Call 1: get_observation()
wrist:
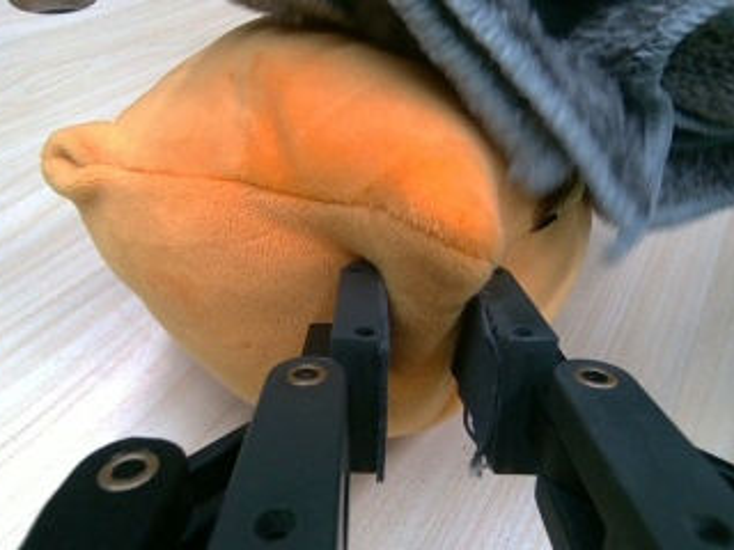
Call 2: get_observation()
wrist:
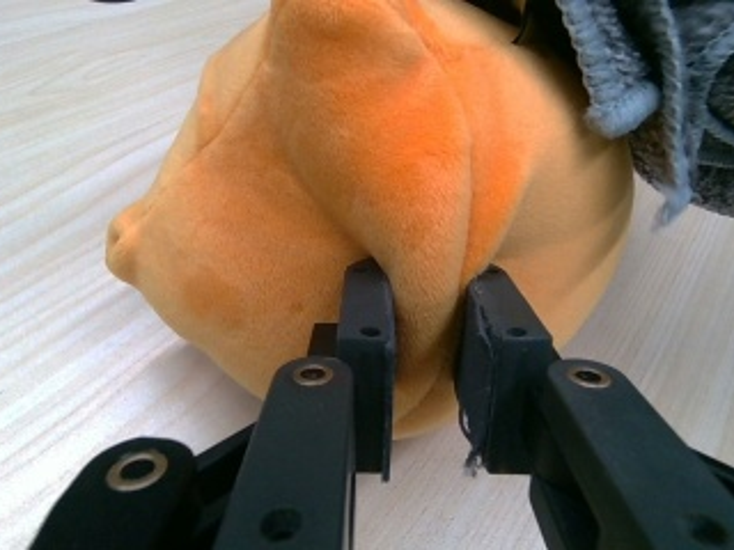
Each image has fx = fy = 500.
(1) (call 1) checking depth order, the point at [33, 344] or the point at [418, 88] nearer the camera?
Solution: It's the point at [418, 88].
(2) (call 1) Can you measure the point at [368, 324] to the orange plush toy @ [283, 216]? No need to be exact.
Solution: Somewhere around 3 cm.
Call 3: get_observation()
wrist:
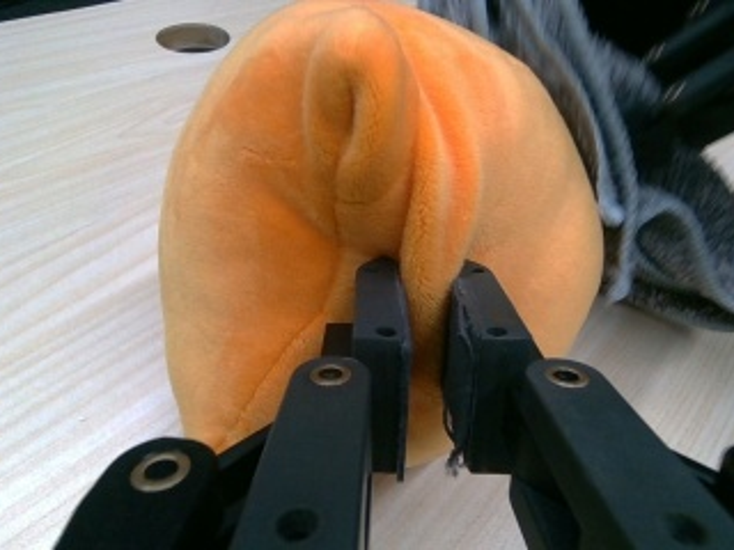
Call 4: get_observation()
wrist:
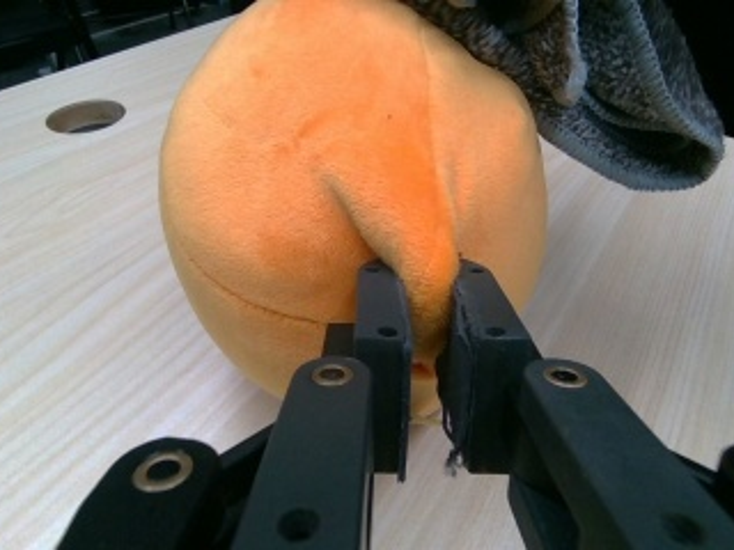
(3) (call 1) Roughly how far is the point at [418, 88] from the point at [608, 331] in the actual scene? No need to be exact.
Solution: They're about 15 cm apart.
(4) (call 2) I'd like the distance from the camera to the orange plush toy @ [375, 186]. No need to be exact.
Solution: Approximately 9 cm.
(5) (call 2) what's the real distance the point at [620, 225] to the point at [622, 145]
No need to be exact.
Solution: It comes to 2 cm.
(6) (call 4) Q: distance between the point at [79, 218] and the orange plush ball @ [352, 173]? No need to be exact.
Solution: Roughly 22 cm.
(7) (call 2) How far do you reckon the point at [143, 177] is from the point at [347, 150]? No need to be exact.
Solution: They're about 15 cm apart.
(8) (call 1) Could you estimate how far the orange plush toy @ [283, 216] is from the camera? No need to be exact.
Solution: Maybe 10 cm.
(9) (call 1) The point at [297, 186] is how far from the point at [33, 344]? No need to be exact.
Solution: Looks like 13 cm.
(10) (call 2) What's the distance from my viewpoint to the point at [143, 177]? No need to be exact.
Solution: Estimated at 22 cm.
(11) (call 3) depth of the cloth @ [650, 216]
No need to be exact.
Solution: I'd estimate 15 cm.
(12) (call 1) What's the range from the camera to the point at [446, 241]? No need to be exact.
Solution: It's roughly 8 cm from the lens.
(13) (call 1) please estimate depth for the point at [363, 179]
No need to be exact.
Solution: 9 cm, roughly.
